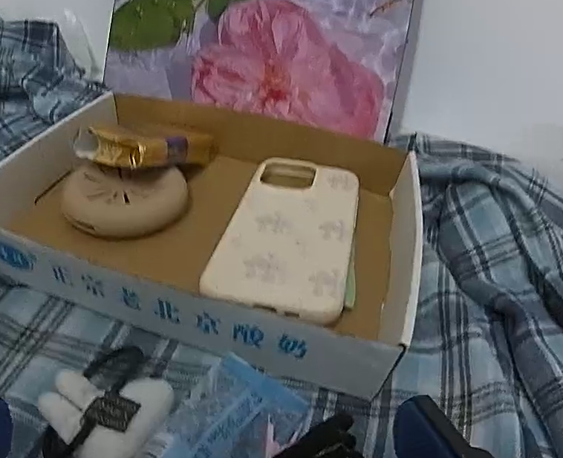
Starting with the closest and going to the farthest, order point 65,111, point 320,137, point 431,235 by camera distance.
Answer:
point 431,235, point 320,137, point 65,111

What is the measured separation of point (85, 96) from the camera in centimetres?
38.9

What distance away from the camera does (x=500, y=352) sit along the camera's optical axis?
0.213 metres

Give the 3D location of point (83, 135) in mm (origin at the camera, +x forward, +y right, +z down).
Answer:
(270, -125, -62)

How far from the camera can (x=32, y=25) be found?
0.442 meters

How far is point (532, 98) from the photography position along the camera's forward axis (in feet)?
1.386

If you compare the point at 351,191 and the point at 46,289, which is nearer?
the point at 46,289

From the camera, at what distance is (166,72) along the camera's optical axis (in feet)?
1.390

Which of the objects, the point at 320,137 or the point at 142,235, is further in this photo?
the point at 320,137

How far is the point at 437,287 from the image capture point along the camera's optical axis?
24.4 cm

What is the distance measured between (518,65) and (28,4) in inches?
24.69

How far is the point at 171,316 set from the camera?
192mm

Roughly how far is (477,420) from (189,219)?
20.1 centimetres

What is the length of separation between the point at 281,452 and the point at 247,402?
25 millimetres

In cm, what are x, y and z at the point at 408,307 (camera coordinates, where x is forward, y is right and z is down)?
(18.8, 5.5, 3.2)

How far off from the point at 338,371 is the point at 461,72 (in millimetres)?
377

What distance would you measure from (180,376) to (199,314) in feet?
0.101

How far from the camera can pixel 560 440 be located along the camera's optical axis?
167 millimetres

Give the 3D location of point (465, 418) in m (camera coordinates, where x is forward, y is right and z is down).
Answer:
(0.187, 0.089, 0.084)

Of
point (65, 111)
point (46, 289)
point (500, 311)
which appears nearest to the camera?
point (46, 289)

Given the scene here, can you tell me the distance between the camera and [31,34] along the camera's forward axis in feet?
1.450

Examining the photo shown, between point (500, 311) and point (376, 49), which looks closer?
point (500, 311)

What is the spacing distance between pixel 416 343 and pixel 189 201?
0.168m
